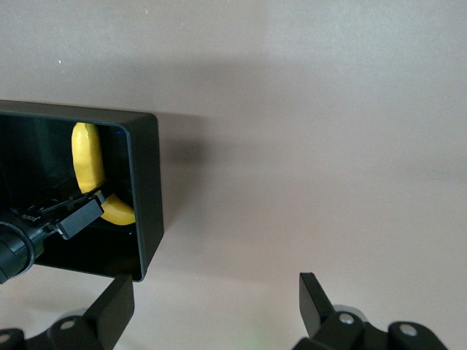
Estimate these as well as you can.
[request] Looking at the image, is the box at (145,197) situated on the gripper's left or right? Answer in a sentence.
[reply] In this image, the box at (145,197) sits on the gripper's left.
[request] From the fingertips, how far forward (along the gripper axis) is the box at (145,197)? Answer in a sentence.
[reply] Moving straight along its axis, the tool tip reaches the level of the box at (145,197) after 237 millimeters.
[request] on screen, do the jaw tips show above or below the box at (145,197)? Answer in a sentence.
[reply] In the image, the jaw tips are below the box at (145,197).
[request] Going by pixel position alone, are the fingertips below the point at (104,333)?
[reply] No.
